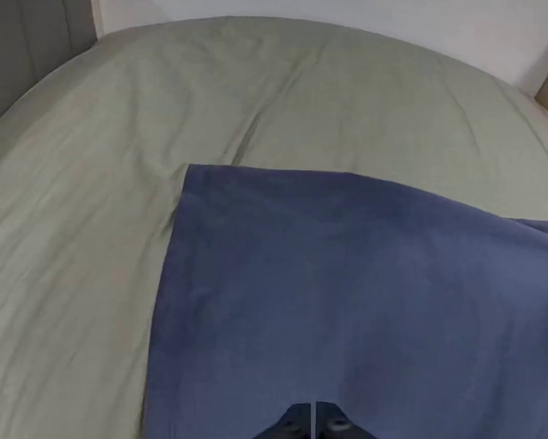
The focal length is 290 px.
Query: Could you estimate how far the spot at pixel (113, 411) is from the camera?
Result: Looking through the camera, the spot at pixel (113, 411) is about 0.122 m away.
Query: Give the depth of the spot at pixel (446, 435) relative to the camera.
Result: The scene depth at the spot at pixel (446, 435) is 0.115 m.
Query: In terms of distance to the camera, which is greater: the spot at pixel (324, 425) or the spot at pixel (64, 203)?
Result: Of the pair the spot at pixel (324, 425) and the spot at pixel (64, 203), the one farther out is the spot at pixel (64, 203).
